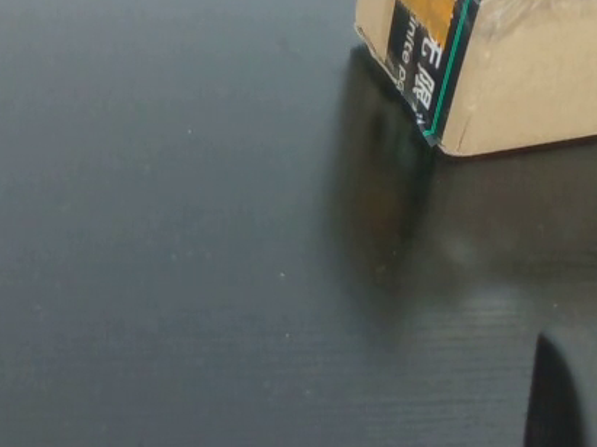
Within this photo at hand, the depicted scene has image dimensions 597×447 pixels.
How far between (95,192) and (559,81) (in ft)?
0.64

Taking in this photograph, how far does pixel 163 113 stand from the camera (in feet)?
1.31

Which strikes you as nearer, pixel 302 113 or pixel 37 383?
pixel 37 383

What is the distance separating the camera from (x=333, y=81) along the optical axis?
1.404 ft

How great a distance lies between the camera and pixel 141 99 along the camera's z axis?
1.333 ft

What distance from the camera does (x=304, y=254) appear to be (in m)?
0.34

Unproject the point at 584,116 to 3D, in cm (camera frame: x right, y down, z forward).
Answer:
(12.4, -4.6, 38.5)

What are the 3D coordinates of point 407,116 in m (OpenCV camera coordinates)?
(0.051, -0.050, 0.410)

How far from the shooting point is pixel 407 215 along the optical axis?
0.36 meters

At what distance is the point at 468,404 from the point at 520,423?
0.055 feet

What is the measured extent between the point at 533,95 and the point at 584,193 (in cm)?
4.6

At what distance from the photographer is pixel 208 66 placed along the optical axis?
0.43 meters

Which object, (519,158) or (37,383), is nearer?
(37,383)

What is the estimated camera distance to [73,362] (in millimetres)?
290

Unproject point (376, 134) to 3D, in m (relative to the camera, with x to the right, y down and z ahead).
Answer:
(0.035, -0.040, 0.397)

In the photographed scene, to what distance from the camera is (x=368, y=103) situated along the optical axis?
1.359 feet

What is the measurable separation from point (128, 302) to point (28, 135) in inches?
4.41

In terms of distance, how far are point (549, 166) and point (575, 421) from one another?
30.6 cm

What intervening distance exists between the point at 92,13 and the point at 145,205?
16.3 cm

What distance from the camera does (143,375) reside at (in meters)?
0.29
